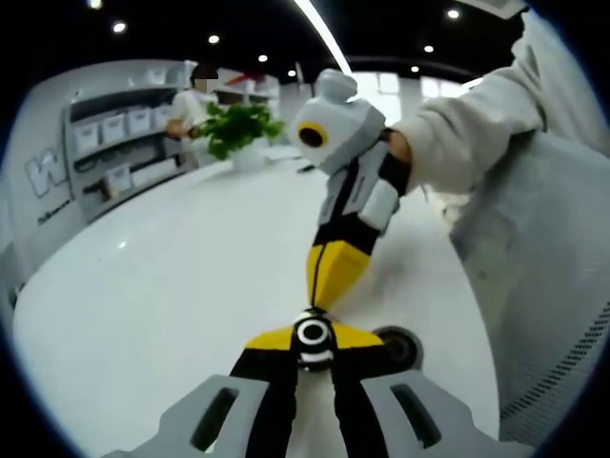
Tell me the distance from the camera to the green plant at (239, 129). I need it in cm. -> 63.9 cm
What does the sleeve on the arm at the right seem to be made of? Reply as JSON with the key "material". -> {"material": "fabric"}
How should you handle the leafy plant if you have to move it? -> Hold its pot, not the leaves.
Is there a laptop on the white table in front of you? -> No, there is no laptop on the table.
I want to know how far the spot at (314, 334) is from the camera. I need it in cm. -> 11.5 cm
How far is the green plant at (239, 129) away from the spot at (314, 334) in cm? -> 73.3 cm
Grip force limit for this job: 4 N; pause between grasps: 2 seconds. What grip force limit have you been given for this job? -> The grip force limit is 4 N.
